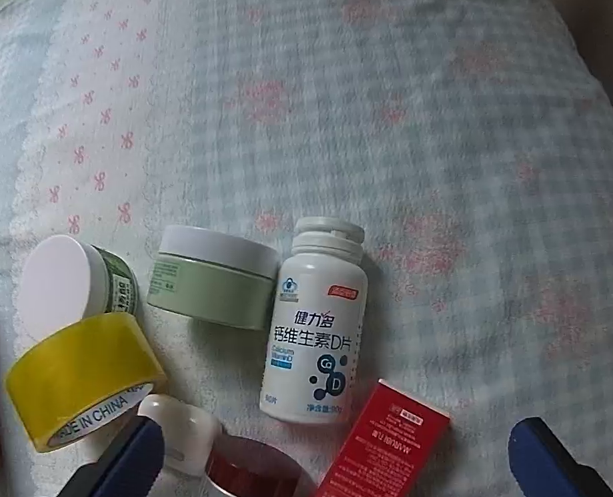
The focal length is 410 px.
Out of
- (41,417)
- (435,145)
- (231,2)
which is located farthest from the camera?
(231,2)

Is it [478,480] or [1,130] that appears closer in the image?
[478,480]

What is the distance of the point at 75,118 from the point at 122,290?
0.188 metres

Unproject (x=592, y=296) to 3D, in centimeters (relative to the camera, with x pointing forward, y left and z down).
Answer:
(21.5, -18.2, 2.5)

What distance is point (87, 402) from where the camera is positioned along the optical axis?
0.579 ft

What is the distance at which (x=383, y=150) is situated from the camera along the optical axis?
0.261 meters

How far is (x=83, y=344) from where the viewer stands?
0.608 feet

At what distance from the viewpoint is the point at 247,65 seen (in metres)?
0.298

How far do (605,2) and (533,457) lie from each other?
1.844 ft

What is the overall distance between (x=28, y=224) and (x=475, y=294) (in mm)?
356

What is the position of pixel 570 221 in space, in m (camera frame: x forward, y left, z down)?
(0.230, -0.172, -0.023)

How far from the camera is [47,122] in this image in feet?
1.071

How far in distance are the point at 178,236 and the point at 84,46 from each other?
30.5 cm

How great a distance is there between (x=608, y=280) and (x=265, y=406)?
23.1cm

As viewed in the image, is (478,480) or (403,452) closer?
(403,452)

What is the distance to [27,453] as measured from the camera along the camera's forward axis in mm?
252

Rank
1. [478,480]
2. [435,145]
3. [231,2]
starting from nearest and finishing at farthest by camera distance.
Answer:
[478,480] < [435,145] < [231,2]

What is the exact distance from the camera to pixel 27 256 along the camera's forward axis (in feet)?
0.957

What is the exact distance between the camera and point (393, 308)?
234mm

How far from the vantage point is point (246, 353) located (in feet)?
0.796

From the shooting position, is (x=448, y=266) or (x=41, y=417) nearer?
(x=41, y=417)

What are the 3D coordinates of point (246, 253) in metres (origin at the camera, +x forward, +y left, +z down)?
(0.211, 0.031, 0.002)

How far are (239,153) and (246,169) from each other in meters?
0.014
